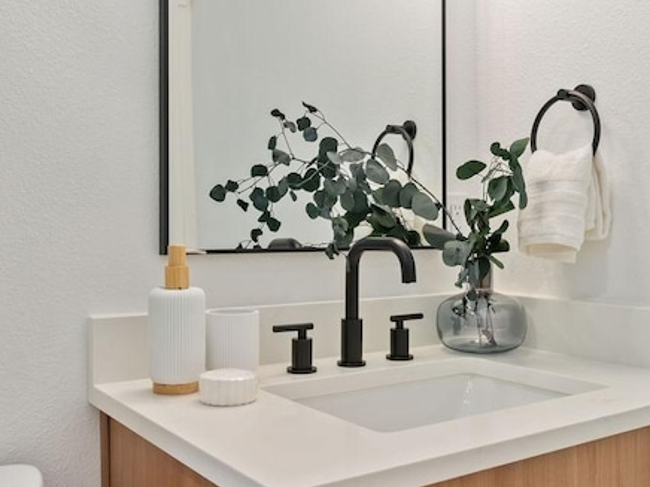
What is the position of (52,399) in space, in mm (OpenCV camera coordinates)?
(-418, 241, 1166)

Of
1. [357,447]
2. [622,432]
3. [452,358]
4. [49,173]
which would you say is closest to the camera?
[357,447]

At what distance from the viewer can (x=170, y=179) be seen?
4.13 ft

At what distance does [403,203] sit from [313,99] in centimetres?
28

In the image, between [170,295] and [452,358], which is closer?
[170,295]

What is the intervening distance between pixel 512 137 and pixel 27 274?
0.97 m

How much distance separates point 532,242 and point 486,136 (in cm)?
37

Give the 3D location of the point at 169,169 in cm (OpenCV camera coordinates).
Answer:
(-26, -13, 126)

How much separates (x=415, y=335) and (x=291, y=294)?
0.29 meters

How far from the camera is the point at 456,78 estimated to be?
1610mm

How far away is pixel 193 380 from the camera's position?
3.60 feet

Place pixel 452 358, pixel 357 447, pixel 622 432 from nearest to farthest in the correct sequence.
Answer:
pixel 357 447
pixel 622 432
pixel 452 358

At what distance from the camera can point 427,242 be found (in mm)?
1434

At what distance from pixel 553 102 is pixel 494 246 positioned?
0.31 metres

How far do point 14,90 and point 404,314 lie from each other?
774 mm

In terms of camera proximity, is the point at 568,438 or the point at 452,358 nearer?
the point at 568,438

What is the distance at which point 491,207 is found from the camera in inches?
51.9

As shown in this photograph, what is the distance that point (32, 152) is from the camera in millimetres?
1146

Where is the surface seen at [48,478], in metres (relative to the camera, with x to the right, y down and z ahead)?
(-0.42, 0.36, 1.16)

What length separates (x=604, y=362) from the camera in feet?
4.33

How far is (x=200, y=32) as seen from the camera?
1.29 meters

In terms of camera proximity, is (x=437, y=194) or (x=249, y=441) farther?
(x=437, y=194)

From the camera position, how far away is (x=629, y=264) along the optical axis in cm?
130
